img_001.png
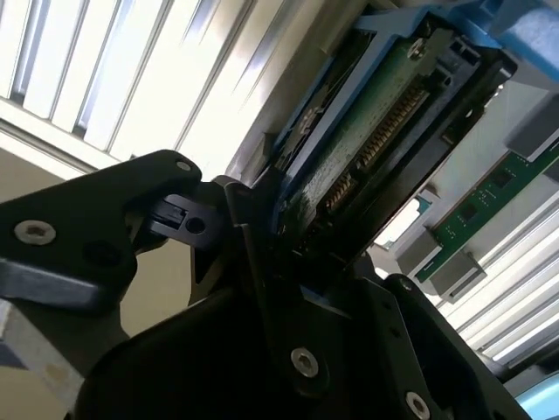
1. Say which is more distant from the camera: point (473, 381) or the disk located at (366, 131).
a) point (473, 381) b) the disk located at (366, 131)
b) the disk located at (366, 131)
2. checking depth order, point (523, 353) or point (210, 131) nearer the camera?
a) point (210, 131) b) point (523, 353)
a) point (210, 131)
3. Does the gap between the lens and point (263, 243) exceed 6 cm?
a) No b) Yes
b) Yes
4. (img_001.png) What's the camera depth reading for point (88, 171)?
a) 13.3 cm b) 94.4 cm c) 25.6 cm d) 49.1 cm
c) 25.6 cm
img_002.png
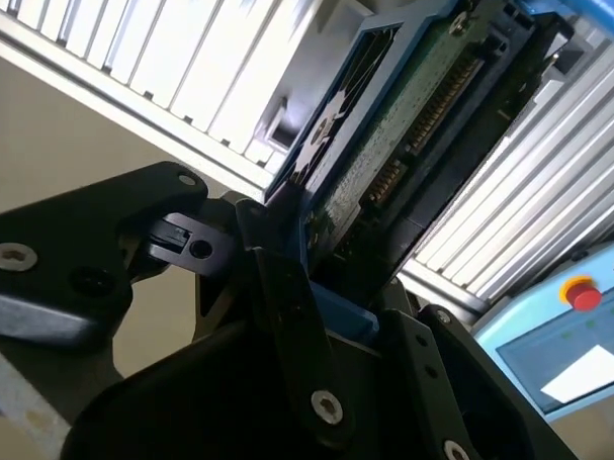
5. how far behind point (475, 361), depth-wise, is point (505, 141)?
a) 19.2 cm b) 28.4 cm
b) 28.4 cm
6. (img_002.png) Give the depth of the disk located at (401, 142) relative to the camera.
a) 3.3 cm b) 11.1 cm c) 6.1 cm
b) 11.1 cm
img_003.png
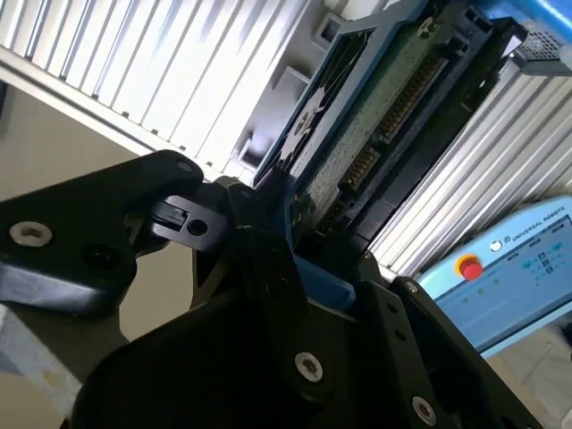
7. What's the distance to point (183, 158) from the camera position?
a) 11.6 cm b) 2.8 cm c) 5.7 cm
a) 11.6 cm
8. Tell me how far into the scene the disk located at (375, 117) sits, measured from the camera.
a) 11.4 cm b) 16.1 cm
a) 11.4 cm
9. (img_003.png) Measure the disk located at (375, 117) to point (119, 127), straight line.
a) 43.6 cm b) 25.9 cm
a) 43.6 cm
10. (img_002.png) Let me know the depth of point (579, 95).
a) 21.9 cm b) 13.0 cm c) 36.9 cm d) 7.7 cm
c) 36.9 cm
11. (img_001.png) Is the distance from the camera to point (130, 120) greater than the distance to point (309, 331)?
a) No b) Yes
b) Yes
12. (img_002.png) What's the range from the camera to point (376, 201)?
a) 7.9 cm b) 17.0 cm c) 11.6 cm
c) 11.6 cm
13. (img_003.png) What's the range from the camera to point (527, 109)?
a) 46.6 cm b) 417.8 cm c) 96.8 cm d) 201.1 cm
a) 46.6 cm
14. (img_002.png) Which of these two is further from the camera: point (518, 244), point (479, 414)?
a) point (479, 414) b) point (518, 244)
b) point (518, 244)
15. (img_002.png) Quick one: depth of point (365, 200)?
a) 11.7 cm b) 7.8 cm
a) 11.7 cm
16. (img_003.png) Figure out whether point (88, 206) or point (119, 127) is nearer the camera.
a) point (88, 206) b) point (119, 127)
a) point (88, 206)
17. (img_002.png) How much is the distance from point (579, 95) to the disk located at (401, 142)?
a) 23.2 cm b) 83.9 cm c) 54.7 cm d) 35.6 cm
d) 35.6 cm
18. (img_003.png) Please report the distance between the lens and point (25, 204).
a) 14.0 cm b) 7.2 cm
b) 7.2 cm
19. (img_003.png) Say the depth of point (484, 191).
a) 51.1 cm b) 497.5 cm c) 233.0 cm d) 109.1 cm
a) 51.1 cm
